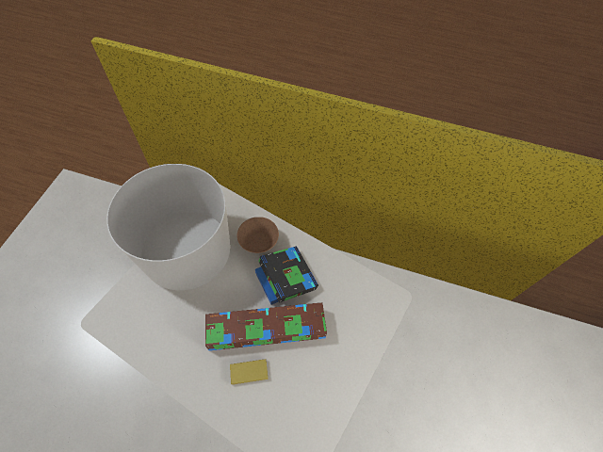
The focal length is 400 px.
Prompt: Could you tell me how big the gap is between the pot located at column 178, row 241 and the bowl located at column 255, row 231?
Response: Roughly 17 mm

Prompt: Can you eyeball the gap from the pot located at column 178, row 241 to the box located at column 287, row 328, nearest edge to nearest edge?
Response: Roughly 78 mm

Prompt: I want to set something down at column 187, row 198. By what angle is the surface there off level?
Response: Roughly 86°

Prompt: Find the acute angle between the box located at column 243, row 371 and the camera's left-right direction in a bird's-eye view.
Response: Roughly 9°

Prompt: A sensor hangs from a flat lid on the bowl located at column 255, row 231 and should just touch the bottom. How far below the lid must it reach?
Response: Roughly 37 mm

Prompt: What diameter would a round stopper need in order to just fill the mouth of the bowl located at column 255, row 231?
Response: Roughly 91 mm

